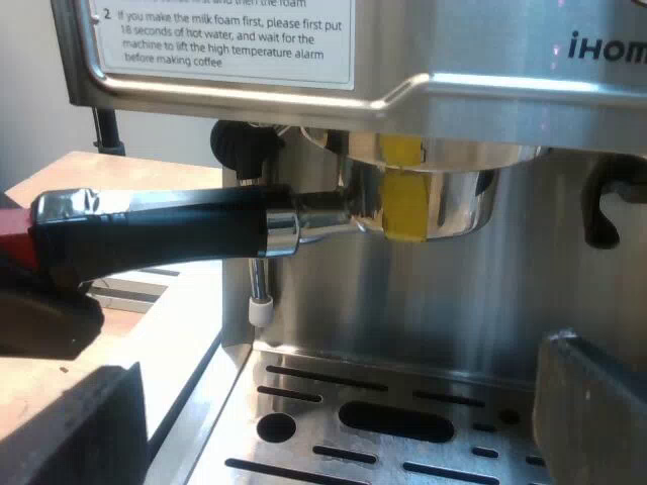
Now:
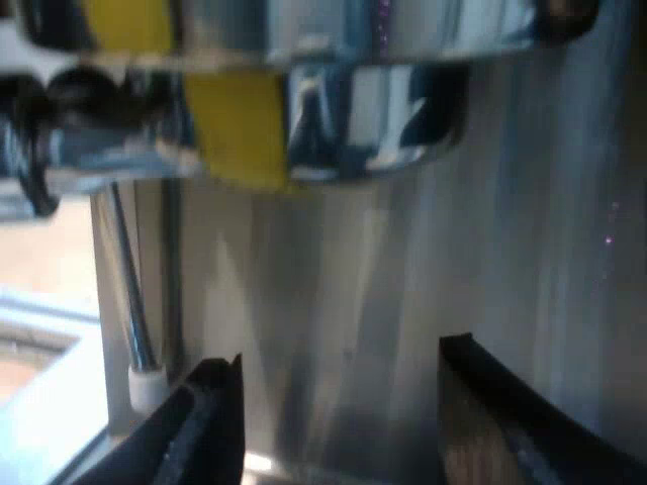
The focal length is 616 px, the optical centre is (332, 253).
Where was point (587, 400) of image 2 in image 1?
[544, 309]
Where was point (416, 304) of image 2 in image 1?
[445, 256]
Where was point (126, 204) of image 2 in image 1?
hidden
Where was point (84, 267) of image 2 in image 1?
hidden
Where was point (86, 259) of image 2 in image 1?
hidden
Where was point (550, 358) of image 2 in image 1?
[524, 285]
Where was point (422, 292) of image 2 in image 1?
[449, 249]
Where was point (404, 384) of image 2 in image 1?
[434, 305]
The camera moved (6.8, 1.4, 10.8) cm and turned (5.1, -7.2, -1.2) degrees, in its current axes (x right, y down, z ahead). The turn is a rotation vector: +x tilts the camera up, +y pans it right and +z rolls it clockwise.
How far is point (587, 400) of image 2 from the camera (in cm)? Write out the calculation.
Same point in image 1: (544, 309)
Lens distortion: small
With the camera's turn undone = (544, 309) rotated by (-5.1, 7.2, 1.2) degrees = (637, 375)
Shift in x = 637 - 587 = 50 px
Pixels from centre = 637 - 332 = 305 px
Depth = (focal length · move right - pixels from centre · move ahead) / shift = (616 · 6.8 - 305 · 10.8) / 50 = (4188.8 - 3294) / 50 = 894.8 / 50 = 17.9 cm
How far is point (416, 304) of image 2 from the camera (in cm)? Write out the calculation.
Same point in image 1: (445, 256)
Lens distortion: small
With the camera's turn undone = (445, 256) rotated by (-5.1, 7.2, 1.2) degrees = (527, 315)
Shift in x = 527 - 416 = 111 px
Pixels from centre = 527 - 332 = 195 px
Depth = (focal length · move right - pixels from centre · move ahead) / shift = (616 · 6.8 - 195 · 10.8) / 111 = (4188.8 - 2106) / 111 = 2082.8 / 111 = 18.8 cm
